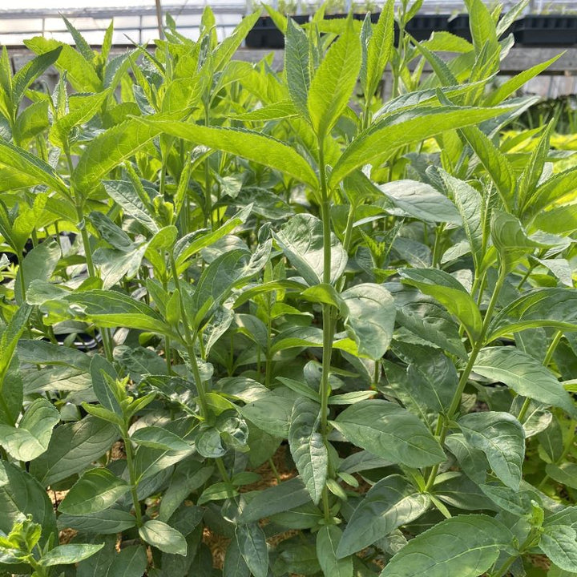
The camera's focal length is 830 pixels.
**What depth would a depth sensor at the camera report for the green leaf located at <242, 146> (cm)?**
About 49.7cm

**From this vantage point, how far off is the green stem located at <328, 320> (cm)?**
About 58.2cm

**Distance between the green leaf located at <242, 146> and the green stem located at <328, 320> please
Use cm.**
About 14.8cm

